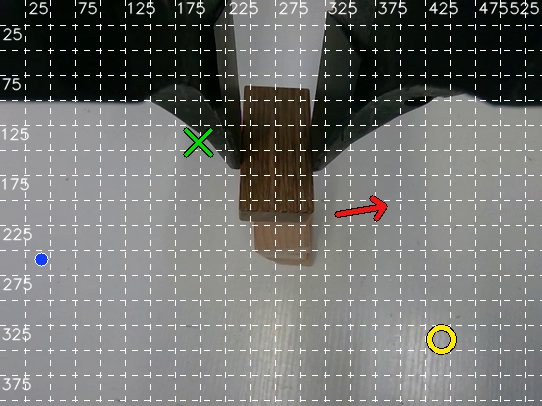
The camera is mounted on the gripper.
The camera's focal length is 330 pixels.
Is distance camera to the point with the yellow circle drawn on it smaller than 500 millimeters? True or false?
true
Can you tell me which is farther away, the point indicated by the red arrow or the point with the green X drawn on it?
It's the point with the green X drawn on it.
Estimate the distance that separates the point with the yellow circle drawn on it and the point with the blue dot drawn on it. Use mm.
Estimated: 377 millimeters.
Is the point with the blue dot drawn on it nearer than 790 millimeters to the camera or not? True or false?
true
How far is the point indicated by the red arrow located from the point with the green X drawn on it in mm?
Close to 191 millimeters.
